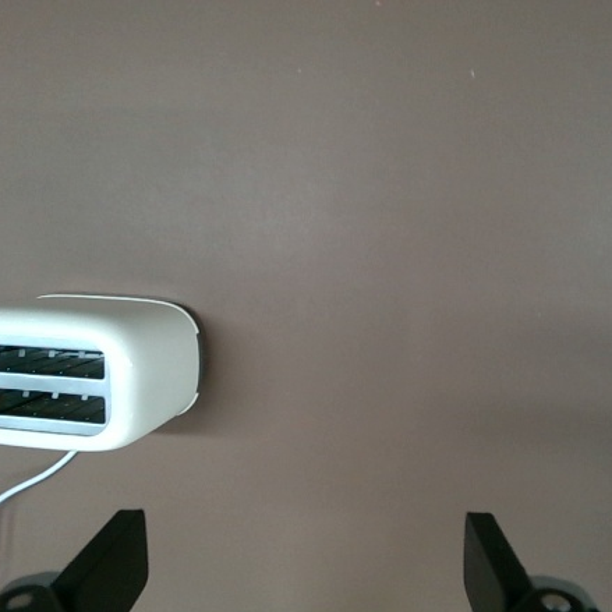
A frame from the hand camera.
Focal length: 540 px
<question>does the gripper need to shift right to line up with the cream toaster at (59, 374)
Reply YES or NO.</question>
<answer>NO</answer>
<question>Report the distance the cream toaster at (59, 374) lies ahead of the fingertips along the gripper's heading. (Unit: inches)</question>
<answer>14 inches</answer>
